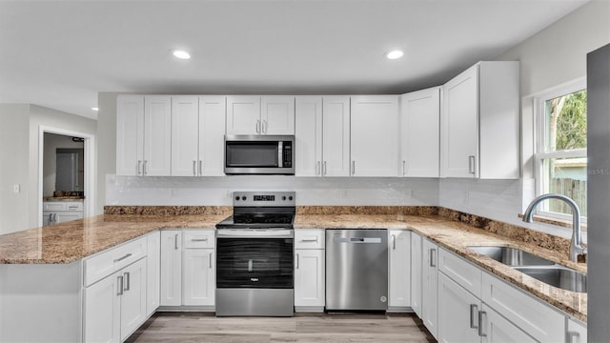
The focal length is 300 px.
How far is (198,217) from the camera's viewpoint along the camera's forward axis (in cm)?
327

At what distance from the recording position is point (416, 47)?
225cm

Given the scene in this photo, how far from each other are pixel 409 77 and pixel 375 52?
2.50 feet

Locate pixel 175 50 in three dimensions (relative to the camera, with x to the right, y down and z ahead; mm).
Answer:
(-998, -939, 2299)

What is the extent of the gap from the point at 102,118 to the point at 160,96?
83cm

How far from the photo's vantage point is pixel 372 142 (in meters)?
3.17

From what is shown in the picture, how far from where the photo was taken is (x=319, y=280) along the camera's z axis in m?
2.83

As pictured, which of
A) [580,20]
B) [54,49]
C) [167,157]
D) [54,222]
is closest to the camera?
[580,20]

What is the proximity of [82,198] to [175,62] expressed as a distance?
14.5ft

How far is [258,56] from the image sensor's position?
241cm

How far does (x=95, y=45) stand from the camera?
221 cm

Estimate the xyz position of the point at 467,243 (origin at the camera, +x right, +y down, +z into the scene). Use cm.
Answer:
(114, 50, 208)

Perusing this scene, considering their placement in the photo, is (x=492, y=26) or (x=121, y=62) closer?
(x=492, y=26)

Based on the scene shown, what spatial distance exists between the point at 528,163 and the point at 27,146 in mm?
5900

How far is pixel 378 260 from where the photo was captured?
9.18ft

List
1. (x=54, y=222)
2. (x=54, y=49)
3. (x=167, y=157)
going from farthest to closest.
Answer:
(x=54, y=222)
(x=167, y=157)
(x=54, y=49)

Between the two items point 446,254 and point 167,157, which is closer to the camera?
point 446,254

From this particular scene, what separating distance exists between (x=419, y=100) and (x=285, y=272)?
2133mm

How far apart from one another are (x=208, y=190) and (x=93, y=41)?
70.6 inches

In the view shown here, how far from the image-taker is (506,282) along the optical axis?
1.45 meters

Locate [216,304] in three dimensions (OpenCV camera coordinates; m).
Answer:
(-0.83, 1.25, 2.80)

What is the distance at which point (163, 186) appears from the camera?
136 inches

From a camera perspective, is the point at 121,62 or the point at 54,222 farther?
the point at 54,222
